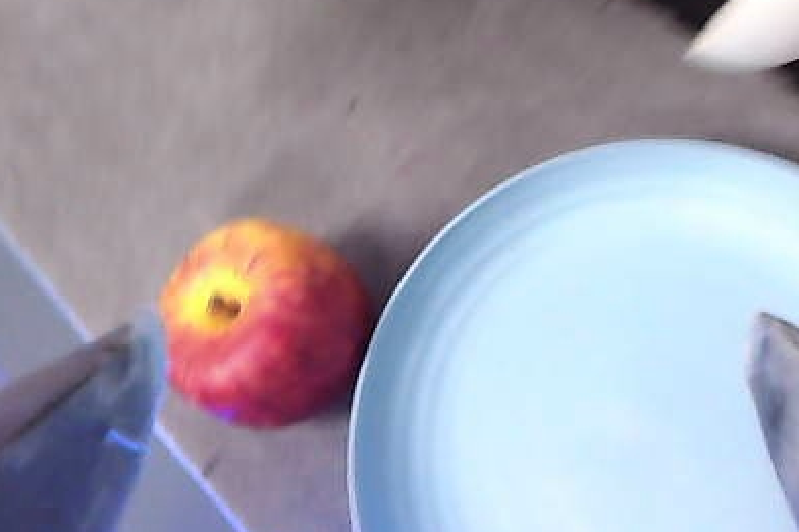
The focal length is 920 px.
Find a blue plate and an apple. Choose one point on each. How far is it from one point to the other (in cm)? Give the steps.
Blue plate: at (555, 439), depth ~ 31.7 cm
Apple: at (265, 308), depth ~ 30.9 cm
Difference in the image plane ~ 10.8 cm
Depth difference = 31.7 - 30.9 = 0.8 cm
Total distance = sqrt(difference in the image plane**2 + depth difference**2) = sqrt(10.8**2 + 0.8**2) = 10.8 cm
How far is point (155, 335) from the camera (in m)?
0.108
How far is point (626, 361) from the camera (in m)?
0.320
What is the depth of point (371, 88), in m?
0.409
